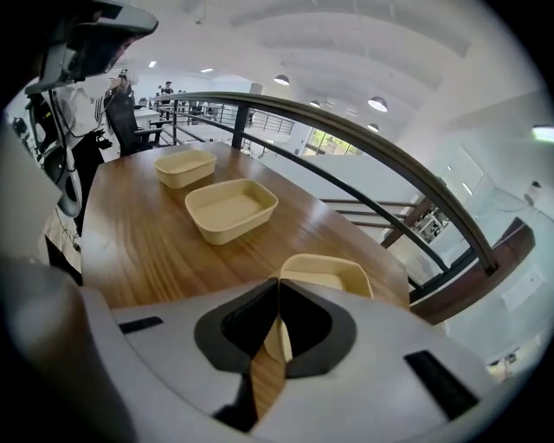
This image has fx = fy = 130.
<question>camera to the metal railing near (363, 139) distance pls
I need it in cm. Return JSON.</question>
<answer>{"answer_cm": 38.7}</answer>
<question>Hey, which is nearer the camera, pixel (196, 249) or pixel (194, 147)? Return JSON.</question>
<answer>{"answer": "pixel (196, 249)"}</answer>
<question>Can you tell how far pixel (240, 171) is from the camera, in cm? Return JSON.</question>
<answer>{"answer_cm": 43.7}</answer>
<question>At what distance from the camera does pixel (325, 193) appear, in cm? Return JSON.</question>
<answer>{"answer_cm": 216.0}</answer>
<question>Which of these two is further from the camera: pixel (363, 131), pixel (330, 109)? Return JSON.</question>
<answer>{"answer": "pixel (330, 109)"}</answer>
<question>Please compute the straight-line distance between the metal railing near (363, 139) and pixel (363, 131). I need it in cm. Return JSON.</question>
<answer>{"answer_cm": 3.0}</answer>
